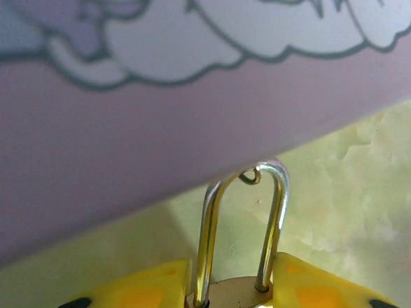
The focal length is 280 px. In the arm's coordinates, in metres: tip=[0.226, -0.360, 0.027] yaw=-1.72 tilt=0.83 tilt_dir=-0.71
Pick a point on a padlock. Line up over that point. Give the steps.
Padlock: at (234, 301)
Going straight down, the gripper lands at: (212, 250)
Error right in the image ≈ -0.004 m
Error up in the image ≈ -0.012 m
Image right, in the arm's axes = (cos(yaw), sin(yaw)) = (cos(-1.72), sin(-1.72)) = (-0.149, -0.989)
Image up, in the arm's axes = (-sin(yaw), cos(yaw)) = (0.989, -0.149)
Move = error right * image right + error up * image up = -0.004 * (-0.149, -0.989) + (-0.012) * (0.989, -0.149) = (-0.011, 0.006) m
Goal = tip + move = (0.226, -0.360) + (-0.011, 0.006) = (0.215, -0.354) m
Distance to move = sqrt((-0.011)^2 + 0.006^2) = 0.013 m
Already lined up (within 0.02 m)? 0.013 < 0.02, so yes
